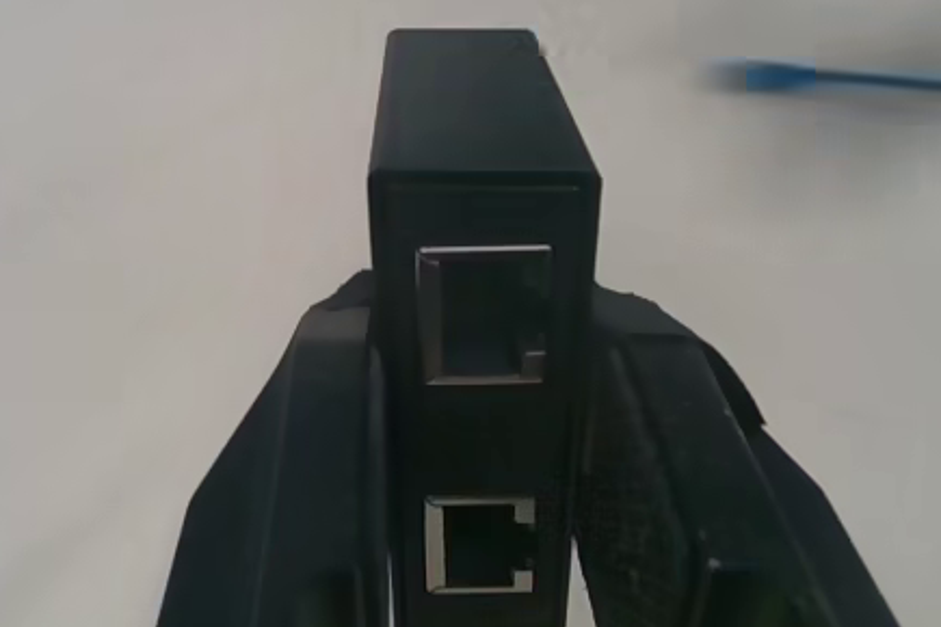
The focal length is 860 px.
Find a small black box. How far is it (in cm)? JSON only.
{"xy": [483, 191], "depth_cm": 7.2}
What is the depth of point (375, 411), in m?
0.071
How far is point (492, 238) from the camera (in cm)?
7.4
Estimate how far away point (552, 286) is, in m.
0.075
